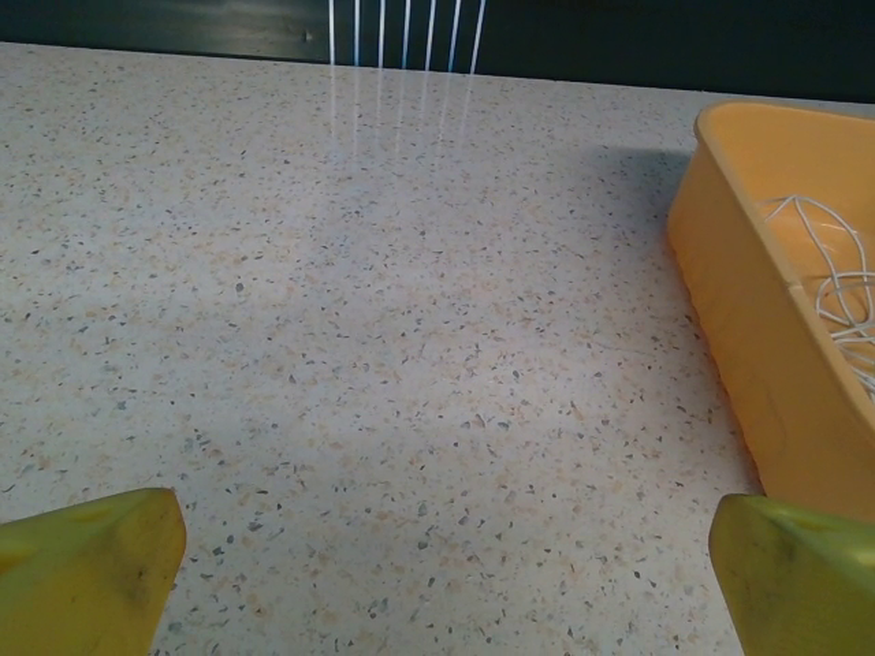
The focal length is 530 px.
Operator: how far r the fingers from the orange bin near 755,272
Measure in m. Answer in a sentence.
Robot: The straight-line distance between the gripper tips and the orange bin near 755,272 is 0.164 m.
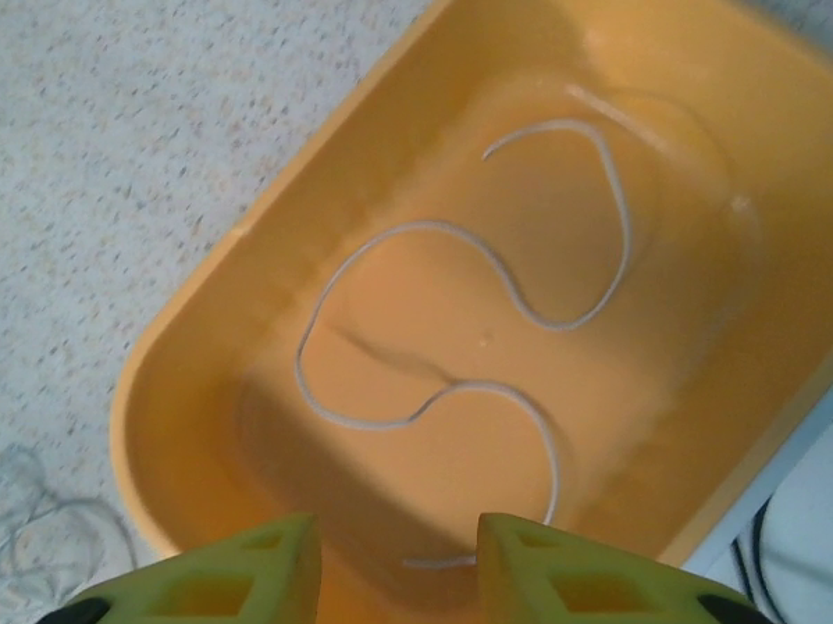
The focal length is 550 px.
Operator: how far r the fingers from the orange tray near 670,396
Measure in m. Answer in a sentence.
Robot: The straight-line distance between the gripper tips and the orange tray near 670,396 is 0.157 m.
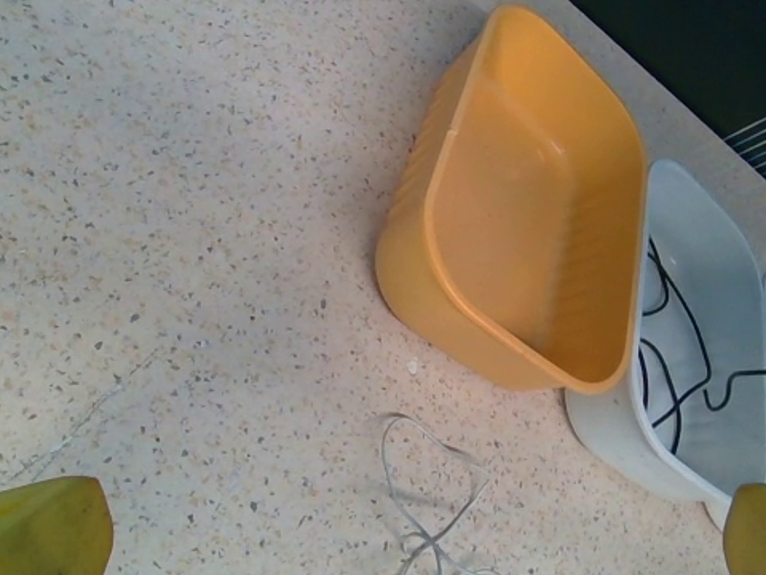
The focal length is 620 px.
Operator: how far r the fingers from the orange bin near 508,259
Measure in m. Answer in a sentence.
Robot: The straight-line distance between the gripper tips and the orange bin near 508,259 is 0.340 m.
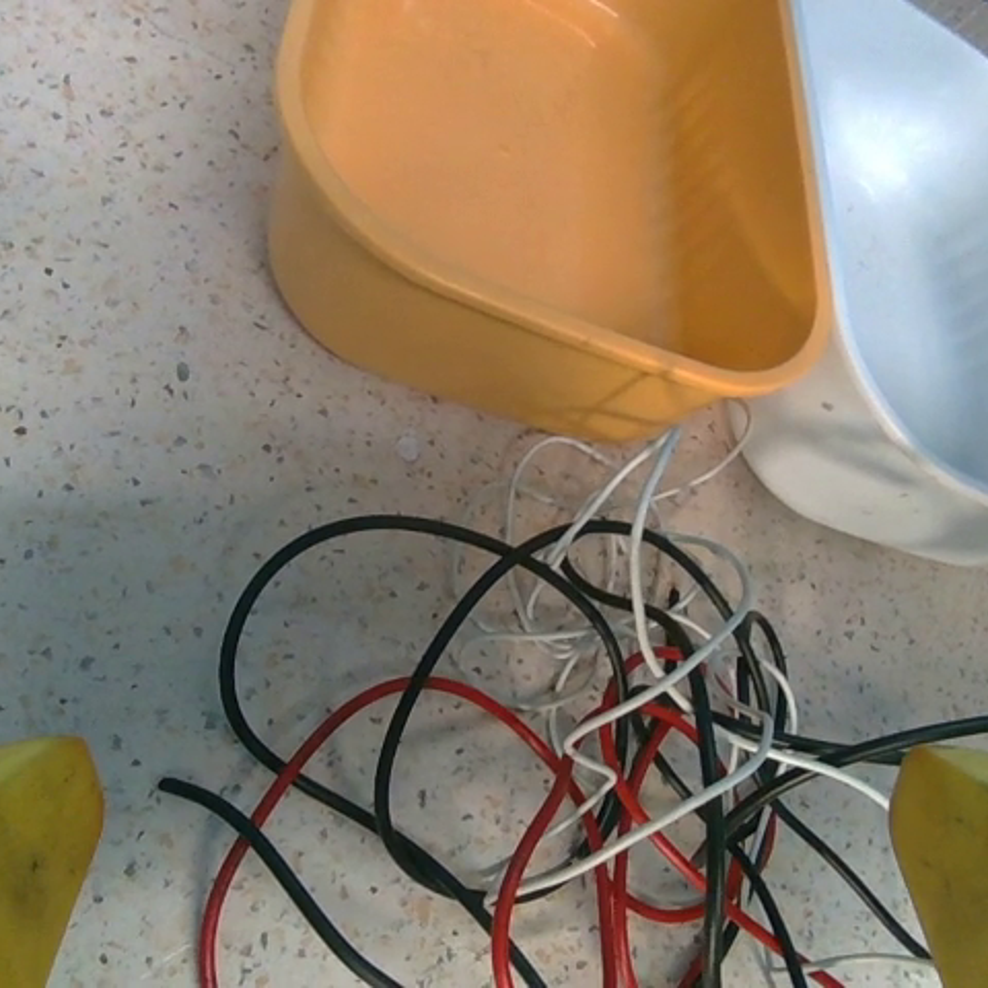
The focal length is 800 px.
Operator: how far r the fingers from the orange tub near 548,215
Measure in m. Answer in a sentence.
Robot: The straight-line distance between the gripper tips and the orange tub near 548,215 is 0.238 m.
